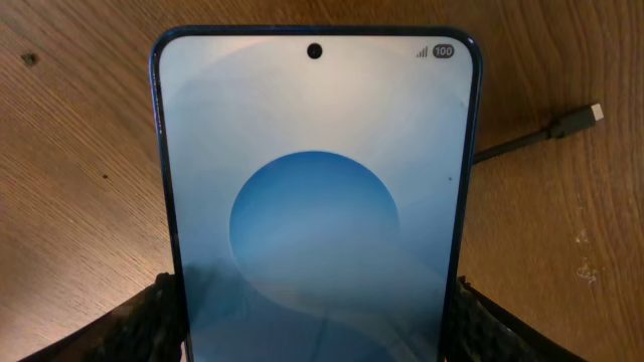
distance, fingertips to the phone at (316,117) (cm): 5.3
